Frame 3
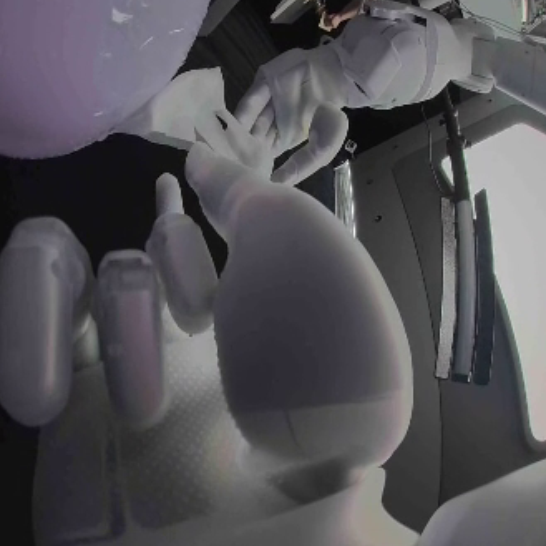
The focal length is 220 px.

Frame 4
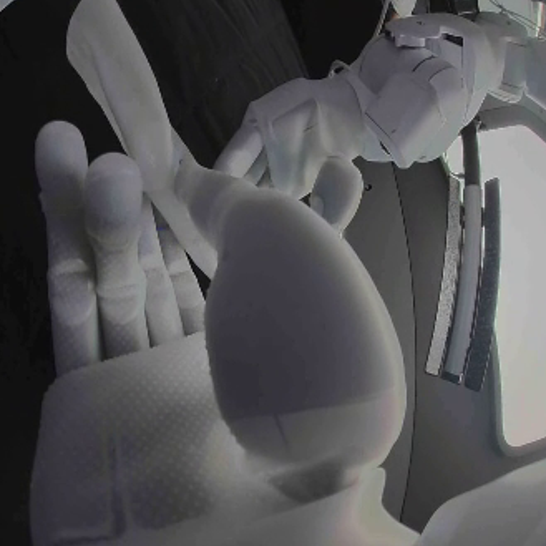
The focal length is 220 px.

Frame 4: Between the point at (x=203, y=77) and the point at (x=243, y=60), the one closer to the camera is the point at (x=203, y=77).
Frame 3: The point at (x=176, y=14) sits 0.05 meters from the camera.
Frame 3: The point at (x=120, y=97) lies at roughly 0.06 meters from the camera.
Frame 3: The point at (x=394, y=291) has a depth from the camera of 1.89 meters.
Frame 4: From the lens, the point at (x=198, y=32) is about 0.67 meters away.
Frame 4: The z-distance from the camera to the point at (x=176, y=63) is 0.59 meters.
